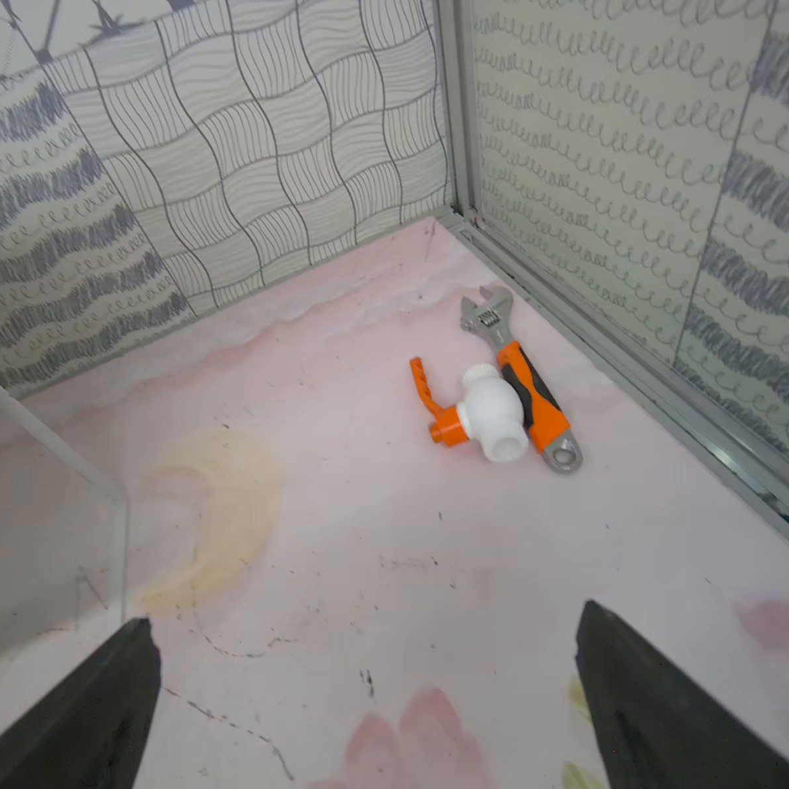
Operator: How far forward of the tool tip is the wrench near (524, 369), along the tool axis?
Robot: 26.3cm
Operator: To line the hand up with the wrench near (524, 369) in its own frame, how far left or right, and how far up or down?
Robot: Right 12.6cm; down 6.0cm
